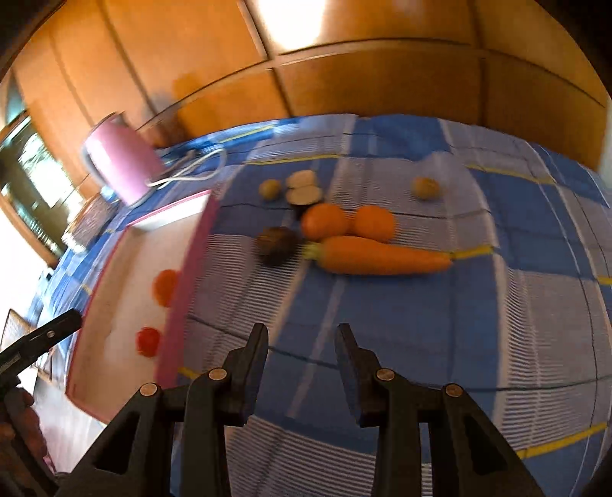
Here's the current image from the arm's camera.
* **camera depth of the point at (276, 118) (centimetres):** 43.1
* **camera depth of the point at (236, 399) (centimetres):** 6.8
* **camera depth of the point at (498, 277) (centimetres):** 13.2
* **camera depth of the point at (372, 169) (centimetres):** 26.9
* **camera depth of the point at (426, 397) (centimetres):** 6.6
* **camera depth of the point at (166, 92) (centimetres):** 40.1
